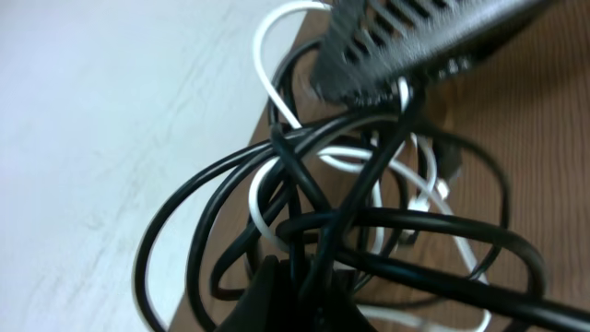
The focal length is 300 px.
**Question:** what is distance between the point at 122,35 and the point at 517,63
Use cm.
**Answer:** I'd say 48.9 centimetres.

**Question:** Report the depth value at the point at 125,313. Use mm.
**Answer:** 397 millimetres.

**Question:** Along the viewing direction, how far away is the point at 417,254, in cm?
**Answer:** Roughly 29.6 centimetres from the viewpoint.

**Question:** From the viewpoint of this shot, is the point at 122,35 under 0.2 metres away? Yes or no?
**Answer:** No.

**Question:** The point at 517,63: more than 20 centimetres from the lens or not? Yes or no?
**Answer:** Yes.

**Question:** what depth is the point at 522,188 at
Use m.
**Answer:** Maybe 0.273 metres.

